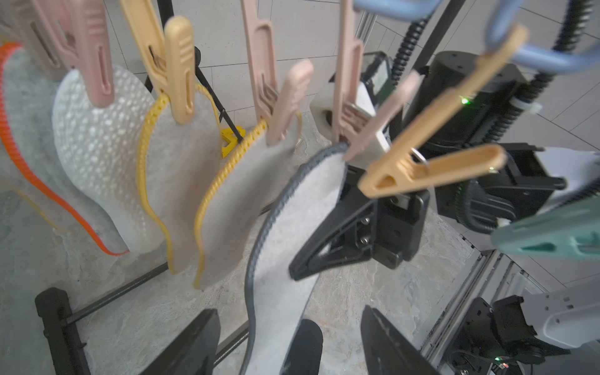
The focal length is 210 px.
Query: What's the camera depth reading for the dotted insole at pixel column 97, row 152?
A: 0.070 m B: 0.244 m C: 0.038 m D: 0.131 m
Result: D
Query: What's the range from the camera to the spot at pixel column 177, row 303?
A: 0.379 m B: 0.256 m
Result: A
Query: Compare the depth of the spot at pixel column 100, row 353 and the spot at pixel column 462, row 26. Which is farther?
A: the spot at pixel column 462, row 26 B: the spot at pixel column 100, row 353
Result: A
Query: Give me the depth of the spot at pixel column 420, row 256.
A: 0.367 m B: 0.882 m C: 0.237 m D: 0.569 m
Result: D
